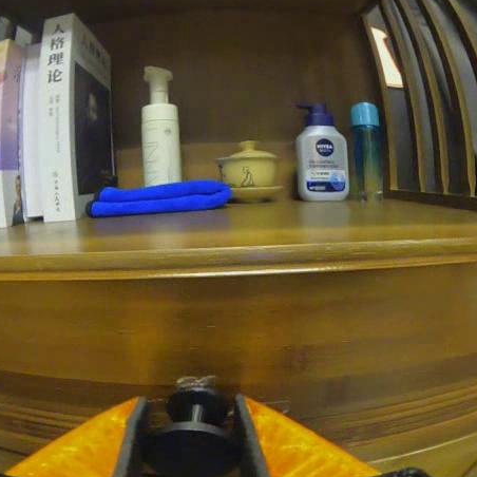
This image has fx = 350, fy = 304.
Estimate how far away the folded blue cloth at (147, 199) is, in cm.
33.5
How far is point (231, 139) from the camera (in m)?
0.462
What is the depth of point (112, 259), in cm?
14.3
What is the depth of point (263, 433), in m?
0.109
